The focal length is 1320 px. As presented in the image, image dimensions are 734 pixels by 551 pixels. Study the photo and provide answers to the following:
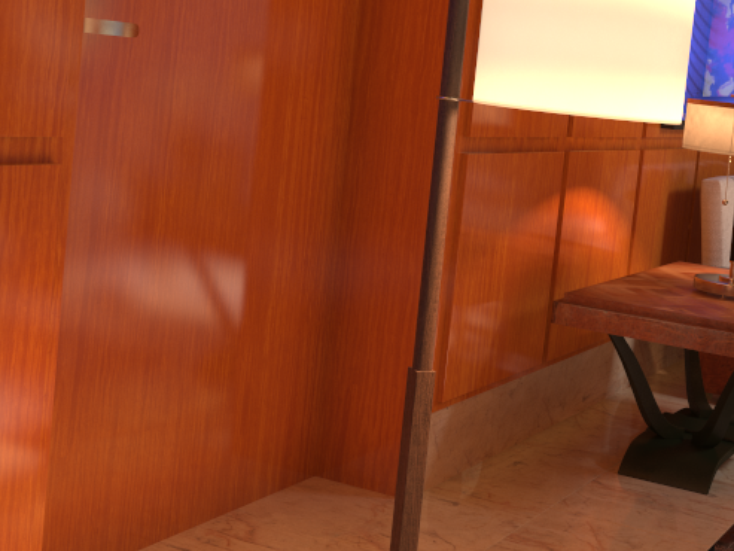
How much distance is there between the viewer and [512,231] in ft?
13.9

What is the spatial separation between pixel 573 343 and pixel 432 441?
1.01 m

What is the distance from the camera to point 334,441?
13.5 ft

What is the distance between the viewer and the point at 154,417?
3.43 meters

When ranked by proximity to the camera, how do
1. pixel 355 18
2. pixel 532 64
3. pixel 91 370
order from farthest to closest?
pixel 355 18
pixel 91 370
pixel 532 64

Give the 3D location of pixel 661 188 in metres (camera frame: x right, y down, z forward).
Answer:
(1.25, -0.37, 5.51)

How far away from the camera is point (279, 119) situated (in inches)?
144

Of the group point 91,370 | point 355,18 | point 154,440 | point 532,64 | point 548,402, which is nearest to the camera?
point 532,64

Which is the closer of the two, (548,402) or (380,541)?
(380,541)

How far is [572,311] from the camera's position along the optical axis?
4.19 metres

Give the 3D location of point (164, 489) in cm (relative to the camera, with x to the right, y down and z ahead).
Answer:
(-51, 54, 352)

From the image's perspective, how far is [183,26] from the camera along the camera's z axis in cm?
326

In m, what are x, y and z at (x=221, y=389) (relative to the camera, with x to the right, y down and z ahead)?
(-0.39, 0.30, 3.66)

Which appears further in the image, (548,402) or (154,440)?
(548,402)

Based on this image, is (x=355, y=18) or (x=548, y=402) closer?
(x=355, y=18)

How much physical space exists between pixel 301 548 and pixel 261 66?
128 cm

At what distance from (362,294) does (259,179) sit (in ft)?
1.84

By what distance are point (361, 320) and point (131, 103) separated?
1.15 meters

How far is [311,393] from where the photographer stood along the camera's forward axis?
406 centimetres

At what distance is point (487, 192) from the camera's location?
4.03 metres

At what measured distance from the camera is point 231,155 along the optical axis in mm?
3513

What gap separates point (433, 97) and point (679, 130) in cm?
212

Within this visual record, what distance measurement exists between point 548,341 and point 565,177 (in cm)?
58
